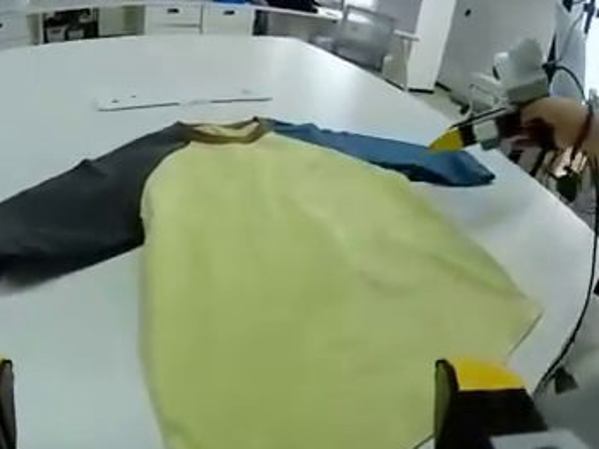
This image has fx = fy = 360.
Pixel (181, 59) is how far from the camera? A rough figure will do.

734 mm

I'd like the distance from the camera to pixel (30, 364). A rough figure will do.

168 mm

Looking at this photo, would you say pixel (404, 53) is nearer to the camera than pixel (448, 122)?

no

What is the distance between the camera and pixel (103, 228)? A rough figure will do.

269 mm

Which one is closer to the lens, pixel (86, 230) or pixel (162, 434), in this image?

pixel (162, 434)

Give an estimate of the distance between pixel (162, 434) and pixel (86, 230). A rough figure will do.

179 mm

